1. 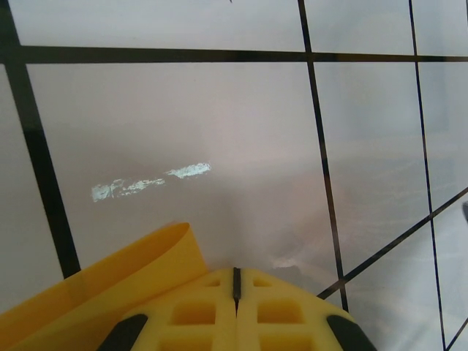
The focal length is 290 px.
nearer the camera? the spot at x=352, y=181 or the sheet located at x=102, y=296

the sheet located at x=102, y=296

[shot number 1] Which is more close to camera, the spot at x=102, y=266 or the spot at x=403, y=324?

the spot at x=102, y=266

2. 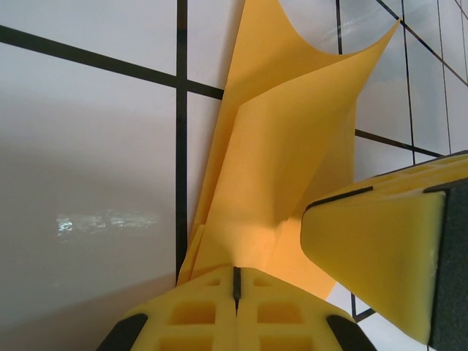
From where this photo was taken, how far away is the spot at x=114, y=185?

7.8 centimeters

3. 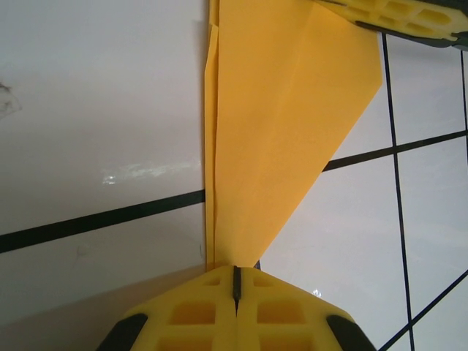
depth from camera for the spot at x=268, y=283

7.9 centimeters

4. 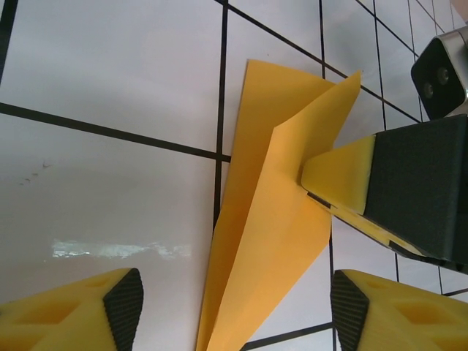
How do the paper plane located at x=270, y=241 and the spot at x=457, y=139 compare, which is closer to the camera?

the spot at x=457, y=139

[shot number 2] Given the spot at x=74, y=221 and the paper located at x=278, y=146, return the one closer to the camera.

the spot at x=74, y=221

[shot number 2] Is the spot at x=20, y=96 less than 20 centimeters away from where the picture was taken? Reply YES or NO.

YES

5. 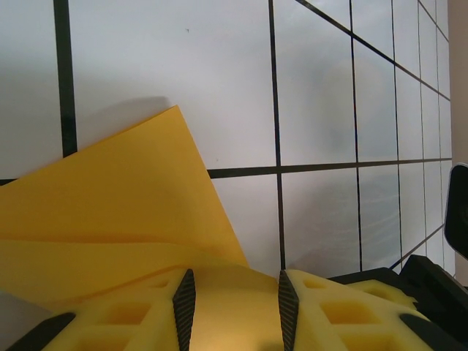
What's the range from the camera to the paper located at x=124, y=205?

9.4 centimeters

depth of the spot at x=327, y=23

19.3 centimeters

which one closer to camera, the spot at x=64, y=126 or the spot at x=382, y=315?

the spot at x=382, y=315

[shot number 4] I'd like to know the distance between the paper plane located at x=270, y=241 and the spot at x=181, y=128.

7.9 centimeters

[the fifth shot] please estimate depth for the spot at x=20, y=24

7.7 centimeters

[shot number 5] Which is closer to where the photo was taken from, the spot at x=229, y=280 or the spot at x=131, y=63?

the spot at x=131, y=63

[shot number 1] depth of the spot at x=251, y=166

10.1 centimeters

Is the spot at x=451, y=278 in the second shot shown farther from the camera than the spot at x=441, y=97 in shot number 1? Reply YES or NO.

NO

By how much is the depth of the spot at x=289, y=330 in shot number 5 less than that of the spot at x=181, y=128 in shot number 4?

6.9 centimeters

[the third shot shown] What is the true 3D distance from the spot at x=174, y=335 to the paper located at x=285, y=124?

8.0 centimeters

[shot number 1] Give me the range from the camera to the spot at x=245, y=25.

10.0 centimeters

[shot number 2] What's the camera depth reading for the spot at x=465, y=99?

34.1 centimeters

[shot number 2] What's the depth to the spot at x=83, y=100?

7.4 centimeters

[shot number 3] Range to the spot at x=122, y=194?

7.8 centimeters

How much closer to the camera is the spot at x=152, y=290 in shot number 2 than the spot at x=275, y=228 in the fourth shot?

8.1 centimeters

